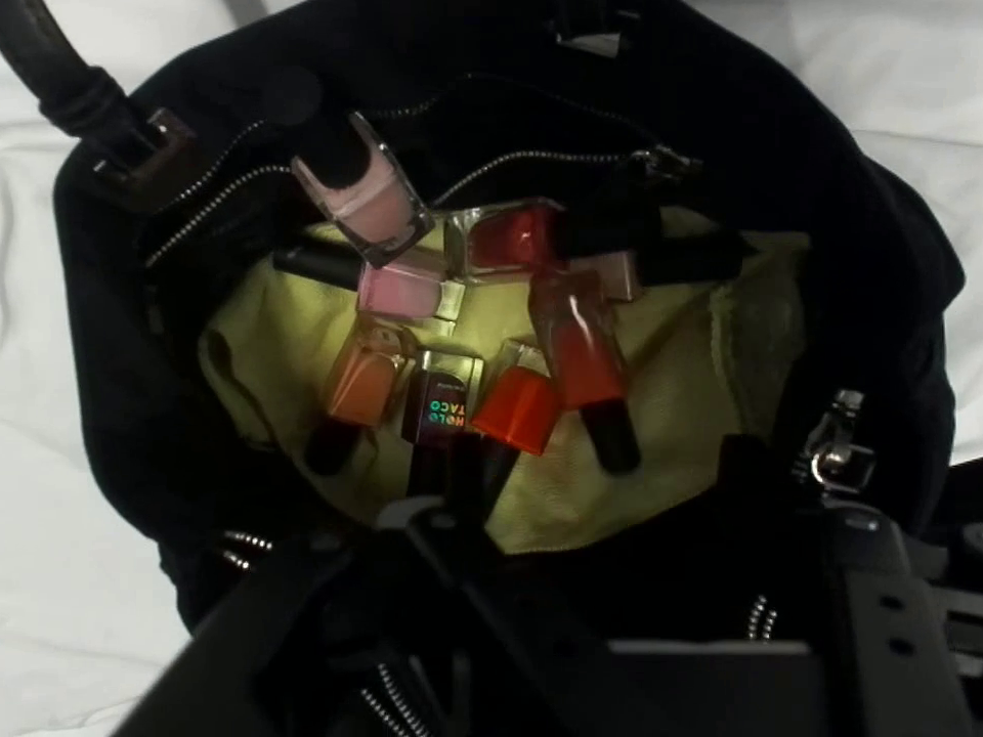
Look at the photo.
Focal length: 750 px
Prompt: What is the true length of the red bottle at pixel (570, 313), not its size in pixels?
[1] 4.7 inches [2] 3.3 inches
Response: 2

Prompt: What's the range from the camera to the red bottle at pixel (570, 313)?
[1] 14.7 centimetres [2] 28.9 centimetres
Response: 2

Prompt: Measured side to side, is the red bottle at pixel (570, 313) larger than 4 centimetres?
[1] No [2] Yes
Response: 1

